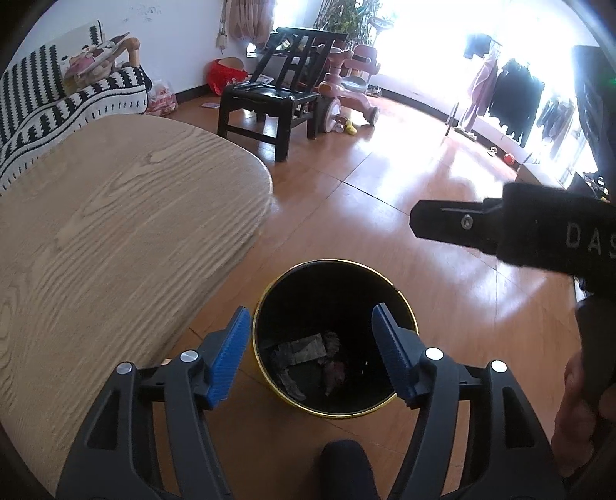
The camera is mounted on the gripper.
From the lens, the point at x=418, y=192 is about 40.8 in away.
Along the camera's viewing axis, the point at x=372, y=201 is 36.1 in out.
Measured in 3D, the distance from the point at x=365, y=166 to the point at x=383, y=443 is 43.9 in.
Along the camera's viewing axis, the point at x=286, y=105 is 32.9 in out.
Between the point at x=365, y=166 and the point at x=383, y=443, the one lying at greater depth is the point at x=365, y=166.
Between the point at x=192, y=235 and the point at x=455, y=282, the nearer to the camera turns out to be the point at x=192, y=235.
